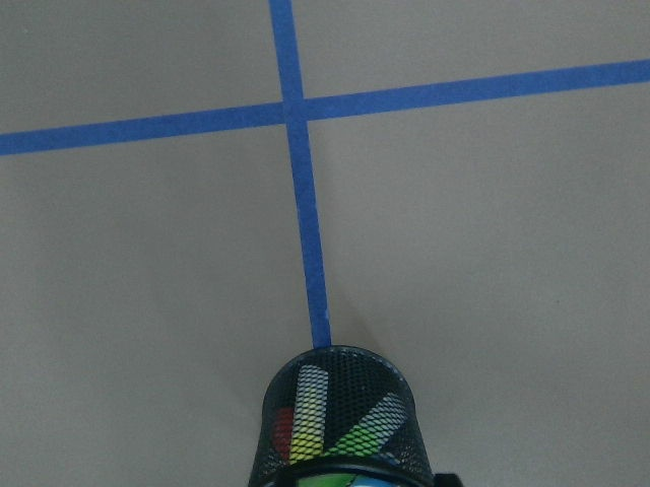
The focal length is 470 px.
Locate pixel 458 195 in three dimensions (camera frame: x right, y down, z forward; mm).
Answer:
(65, -23, 229)

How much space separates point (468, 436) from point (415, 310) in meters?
0.08

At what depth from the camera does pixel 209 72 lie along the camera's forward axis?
21.8 cm

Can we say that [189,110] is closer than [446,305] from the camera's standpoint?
Yes

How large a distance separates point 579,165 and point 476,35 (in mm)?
80

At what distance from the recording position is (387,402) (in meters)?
0.21

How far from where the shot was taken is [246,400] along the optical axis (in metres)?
0.26

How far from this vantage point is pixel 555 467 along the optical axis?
0.863ft

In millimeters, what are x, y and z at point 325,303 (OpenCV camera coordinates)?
(0, 32, 243)

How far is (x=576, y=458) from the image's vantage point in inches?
10.30

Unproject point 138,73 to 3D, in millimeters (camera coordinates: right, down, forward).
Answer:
(-87, -79, 218)

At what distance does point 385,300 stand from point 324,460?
0.09 metres

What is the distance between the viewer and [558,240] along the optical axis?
23.4 cm

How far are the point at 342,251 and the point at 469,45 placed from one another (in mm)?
113

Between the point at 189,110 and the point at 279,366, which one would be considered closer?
the point at 189,110

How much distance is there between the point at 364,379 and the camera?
0.724ft

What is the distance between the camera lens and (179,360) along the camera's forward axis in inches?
9.87

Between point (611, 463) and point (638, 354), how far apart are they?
67mm

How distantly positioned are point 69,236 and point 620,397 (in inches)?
11.89

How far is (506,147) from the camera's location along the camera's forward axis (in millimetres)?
224
